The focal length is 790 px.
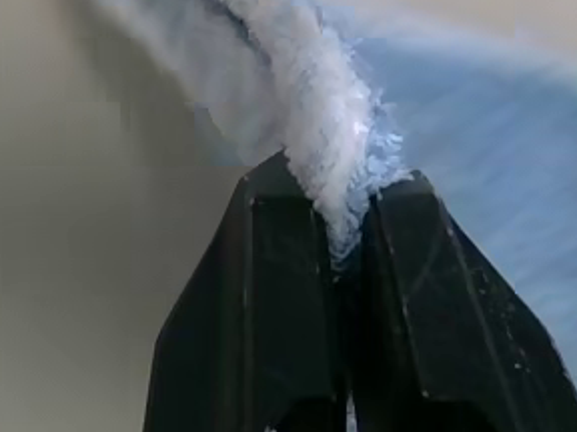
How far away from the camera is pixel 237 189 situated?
0.078 metres

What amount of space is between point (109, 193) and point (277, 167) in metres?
0.059

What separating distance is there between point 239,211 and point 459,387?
2.6cm

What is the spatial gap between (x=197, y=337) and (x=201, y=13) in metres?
0.068

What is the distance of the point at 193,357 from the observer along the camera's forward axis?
0.066 metres

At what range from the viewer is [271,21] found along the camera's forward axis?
0.090 metres

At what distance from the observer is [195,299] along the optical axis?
69 mm

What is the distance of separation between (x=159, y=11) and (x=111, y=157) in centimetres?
2.6

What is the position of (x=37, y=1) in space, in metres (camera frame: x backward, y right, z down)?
(-0.140, -0.046, -0.039)

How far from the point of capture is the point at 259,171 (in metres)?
0.081

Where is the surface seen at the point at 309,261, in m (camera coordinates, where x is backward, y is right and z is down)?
(-0.071, 0.002, 0.004)

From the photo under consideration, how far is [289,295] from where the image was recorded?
68 millimetres

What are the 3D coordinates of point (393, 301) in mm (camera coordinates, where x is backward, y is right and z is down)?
(-69, 9, 7)

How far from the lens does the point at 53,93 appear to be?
13.5 cm

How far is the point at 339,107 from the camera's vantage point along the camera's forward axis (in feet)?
0.264

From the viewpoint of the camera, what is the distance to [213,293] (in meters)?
0.070
